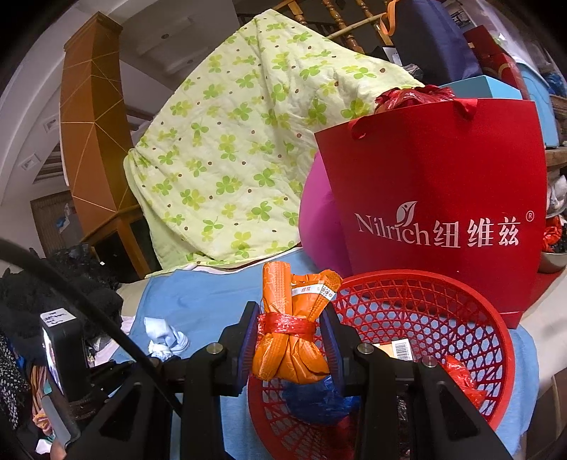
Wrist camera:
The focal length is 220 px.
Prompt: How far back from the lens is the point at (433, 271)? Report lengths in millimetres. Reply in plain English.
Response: From where the picture was taken, the point at (433, 271) is about 247 mm away.

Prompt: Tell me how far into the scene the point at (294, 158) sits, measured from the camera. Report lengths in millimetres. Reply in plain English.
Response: The camera sees the point at (294, 158) at a depth of 841 mm.

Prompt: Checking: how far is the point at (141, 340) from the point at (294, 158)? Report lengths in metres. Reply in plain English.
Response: The distance from the point at (141, 340) to the point at (294, 158) is 0.878 m.

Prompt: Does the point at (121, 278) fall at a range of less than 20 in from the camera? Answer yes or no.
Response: no

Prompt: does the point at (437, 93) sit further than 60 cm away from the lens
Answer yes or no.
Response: no

